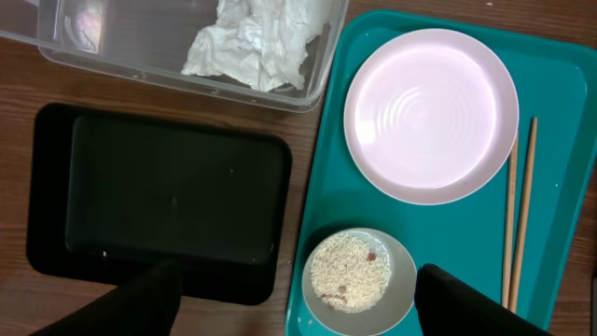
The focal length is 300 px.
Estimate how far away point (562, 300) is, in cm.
36.3
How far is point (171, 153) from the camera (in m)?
0.347
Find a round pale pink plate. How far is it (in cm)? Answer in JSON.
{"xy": [432, 107], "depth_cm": 33.4}
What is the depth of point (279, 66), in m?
0.304
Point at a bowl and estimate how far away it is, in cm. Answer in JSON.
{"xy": [369, 322], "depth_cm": 33.2}
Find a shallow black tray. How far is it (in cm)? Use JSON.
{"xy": [156, 189], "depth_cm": 35.2}
